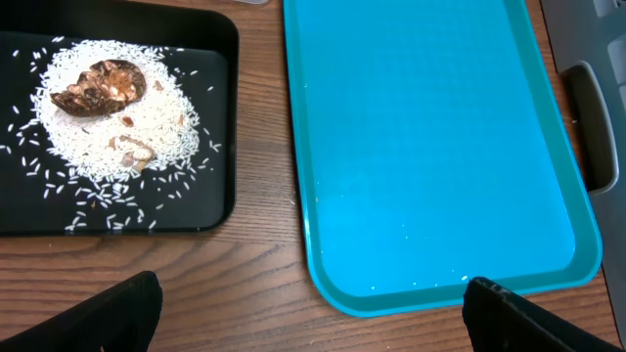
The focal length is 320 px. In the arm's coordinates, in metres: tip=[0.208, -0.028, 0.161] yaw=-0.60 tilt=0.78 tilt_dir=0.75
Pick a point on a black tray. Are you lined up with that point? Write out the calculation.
Black tray: pixel (35, 20)
Going straight down, the gripper lands at: (265, 278)
Offset right in the picture ≈ -0.198 m
Offset up in the picture ≈ 0.197 m
Picture right, in the arm's axes = (cos(yaw), sin(yaw)) = (cos(-0.60), sin(-0.60)) = (0.825, -0.565)
Picture up, in the arm's axes = (-sin(yaw), cos(yaw)) = (0.565, 0.825)
Move = offset right · picture right + offset up · picture up = -0.198 · (0.825, -0.565) + 0.197 · (0.565, 0.825) = (-0.052, 0.274) m
New position = tip + move = (0.208, -0.028) + (-0.052, 0.274) = (0.156, 0.246) m
Length of the move = √((-0.052)² + 0.274²) = 0.279 m
Lined up (within 0.02 m)? 0.279 ≥ 0.02, so no
